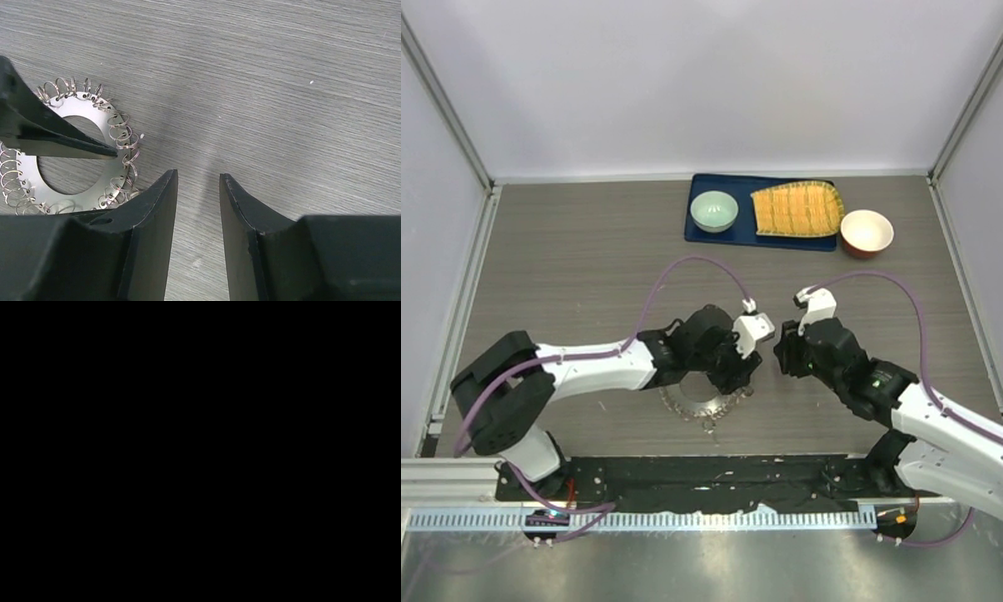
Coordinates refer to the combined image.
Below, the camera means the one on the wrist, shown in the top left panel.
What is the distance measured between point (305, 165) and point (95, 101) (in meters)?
0.22

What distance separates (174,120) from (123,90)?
6.7 centimetres

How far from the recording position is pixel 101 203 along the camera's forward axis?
0.25 m

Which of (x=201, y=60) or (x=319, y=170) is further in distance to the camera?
(x=201, y=60)

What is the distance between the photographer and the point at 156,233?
3.36 inches

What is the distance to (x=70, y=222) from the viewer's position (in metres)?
0.04

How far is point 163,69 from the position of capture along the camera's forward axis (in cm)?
25.5

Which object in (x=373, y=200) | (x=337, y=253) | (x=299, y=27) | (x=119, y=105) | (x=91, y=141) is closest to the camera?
(x=337, y=253)

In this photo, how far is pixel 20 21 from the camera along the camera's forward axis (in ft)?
0.96

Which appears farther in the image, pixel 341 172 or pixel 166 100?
pixel 166 100

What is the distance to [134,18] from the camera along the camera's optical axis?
0.874ft

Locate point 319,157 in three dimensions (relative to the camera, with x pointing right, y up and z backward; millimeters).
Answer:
(106, -6, -220)

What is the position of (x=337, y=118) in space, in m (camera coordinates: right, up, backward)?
(0.123, 0.029, -0.220)

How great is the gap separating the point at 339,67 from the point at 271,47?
6.5cm

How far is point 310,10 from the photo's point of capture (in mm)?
233

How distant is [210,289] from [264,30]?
253 mm

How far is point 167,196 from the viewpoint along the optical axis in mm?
110
